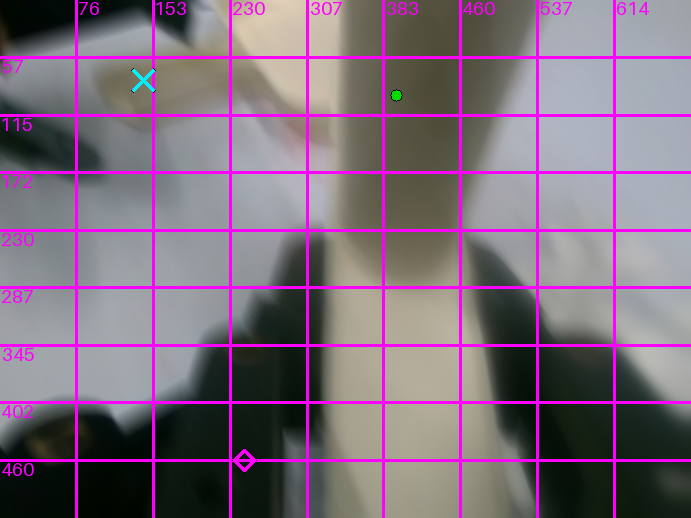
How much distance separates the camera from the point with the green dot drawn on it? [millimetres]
68
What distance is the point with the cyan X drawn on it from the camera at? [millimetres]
247
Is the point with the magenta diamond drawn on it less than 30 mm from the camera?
no
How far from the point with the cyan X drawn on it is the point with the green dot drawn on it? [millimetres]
224
